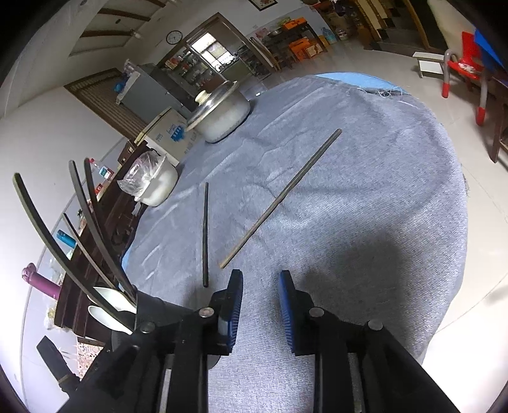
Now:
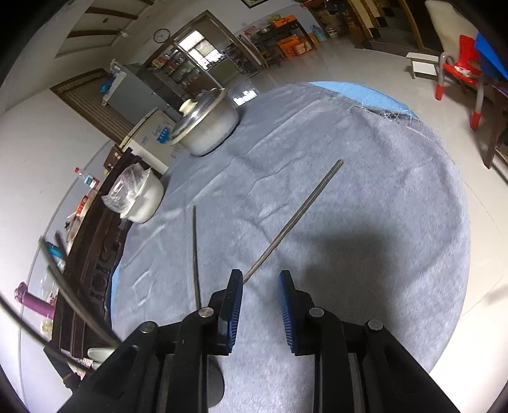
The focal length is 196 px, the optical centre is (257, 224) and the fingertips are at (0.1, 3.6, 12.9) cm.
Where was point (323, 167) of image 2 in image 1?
[324, 137]
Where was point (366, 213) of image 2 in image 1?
[361, 166]
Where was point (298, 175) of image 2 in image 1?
[302, 145]
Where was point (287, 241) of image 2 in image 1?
[291, 196]
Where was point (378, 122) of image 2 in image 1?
[372, 98]
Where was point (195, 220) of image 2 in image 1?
[207, 194]
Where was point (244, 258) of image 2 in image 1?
[251, 215]
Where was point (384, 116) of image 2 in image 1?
[379, 95]
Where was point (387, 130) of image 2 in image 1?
[380, 103]
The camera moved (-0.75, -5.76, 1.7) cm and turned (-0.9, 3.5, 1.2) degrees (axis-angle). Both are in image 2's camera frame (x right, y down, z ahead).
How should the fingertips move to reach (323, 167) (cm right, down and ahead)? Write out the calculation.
Same point in image 1: (324, 137)
Lens distortion: too large to triangulate
Depth ≈ 23.5 cm
Right of the camera ≈ 8.6 cm
Down from the camera ≈ -7.2 cm
From the fingertips = (right, down, depth) − fingertips = (8.6, -7.2, 23.5) − (0.1, 3.6, 12.9) = (8.5, -10.8, 10.6) cm
Would the fingertips close on that exact spot? no
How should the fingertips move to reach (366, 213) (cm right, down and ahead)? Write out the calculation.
Same point in image 1: (361, 166)
Lens distortion: too large to triangulate
Depth ≈ 17.4 cm
Right of the camera ≈ 10.9 cm
Down from the camera ≈ -1.0 cm
From the fingertips = (right, down, depth) − fingertips = (10.9, -1.0, 17.4) − (0.1, 3.6, 12.9) = (10.8, -4.6, 4.5) cm
Would the fingertips close on that exact spot? no
